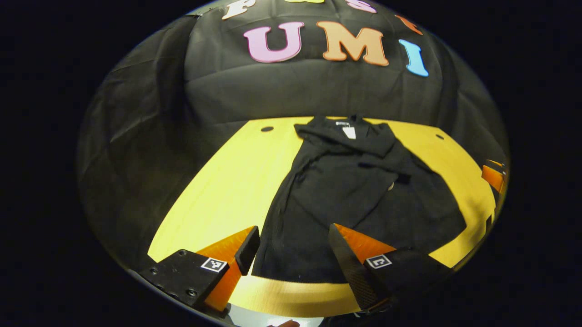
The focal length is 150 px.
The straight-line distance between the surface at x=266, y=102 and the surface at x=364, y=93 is 0.493 m.
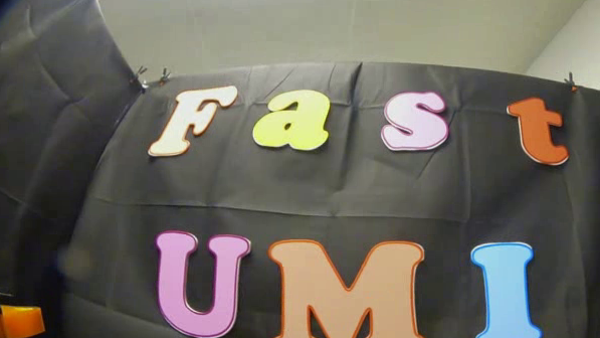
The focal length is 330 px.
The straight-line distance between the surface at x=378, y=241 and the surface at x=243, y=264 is 0.331 m.
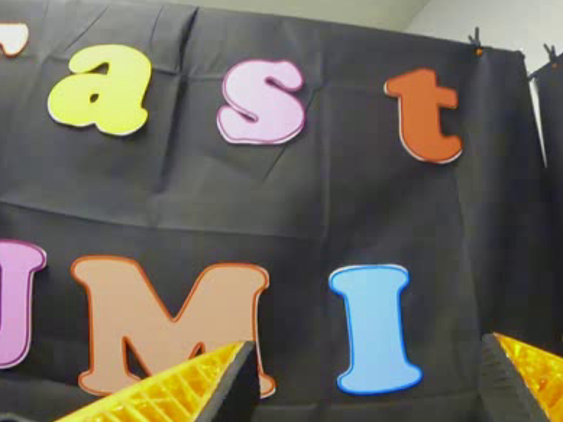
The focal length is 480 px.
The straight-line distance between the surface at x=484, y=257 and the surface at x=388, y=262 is 0.221 m.
